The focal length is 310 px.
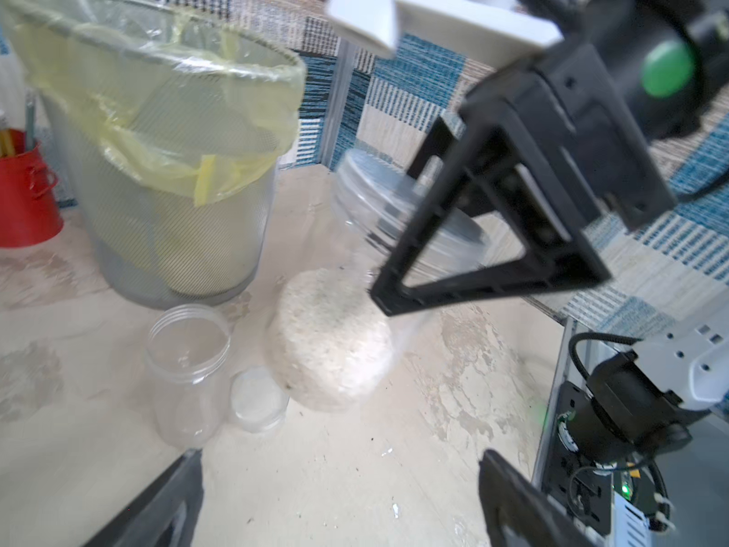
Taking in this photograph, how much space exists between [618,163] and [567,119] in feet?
0.075

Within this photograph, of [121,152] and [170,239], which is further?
[170,239]

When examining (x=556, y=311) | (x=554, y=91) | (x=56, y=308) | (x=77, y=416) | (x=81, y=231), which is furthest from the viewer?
(x=556, y=311)

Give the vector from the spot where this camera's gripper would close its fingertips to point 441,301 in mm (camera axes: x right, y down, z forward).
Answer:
(37, -37, 33)

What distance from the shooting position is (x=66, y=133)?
9.80 inches

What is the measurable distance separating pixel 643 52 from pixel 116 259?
453mm

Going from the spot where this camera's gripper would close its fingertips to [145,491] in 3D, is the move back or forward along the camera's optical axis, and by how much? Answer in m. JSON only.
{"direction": "back", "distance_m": 0.026}

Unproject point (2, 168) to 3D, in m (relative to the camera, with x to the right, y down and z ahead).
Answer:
(-0.405, -0.109, 0.312)

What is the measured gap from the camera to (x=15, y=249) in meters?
0.345

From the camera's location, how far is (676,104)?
104mm

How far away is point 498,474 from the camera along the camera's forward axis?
0.279ft

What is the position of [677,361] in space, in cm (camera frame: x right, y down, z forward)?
(31.0, 8.1, 32.9)

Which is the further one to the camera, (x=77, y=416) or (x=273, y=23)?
(x=273, y=23)

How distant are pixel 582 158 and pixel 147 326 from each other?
16.12 inches

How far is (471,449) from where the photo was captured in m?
0.378

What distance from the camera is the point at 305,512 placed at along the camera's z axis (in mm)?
278

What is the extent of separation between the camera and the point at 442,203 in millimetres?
114

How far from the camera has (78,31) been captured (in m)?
0.190

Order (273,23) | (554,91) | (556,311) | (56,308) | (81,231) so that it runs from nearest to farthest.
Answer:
(554,91), (56,308), (81,231), (273,23), (556,311)

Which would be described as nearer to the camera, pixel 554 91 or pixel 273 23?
pixel 554 91

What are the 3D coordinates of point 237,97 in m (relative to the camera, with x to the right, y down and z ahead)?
(-0.108, -0.139, 0.249)

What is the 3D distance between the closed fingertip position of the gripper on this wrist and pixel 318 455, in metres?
0.254

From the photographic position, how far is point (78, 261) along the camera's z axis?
36.3 cm

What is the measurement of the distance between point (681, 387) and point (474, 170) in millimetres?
373

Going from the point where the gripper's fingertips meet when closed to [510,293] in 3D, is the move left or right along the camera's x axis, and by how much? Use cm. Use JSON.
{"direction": "right", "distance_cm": 6.2}

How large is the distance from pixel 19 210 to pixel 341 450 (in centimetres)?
46.1

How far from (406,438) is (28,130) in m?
0.570
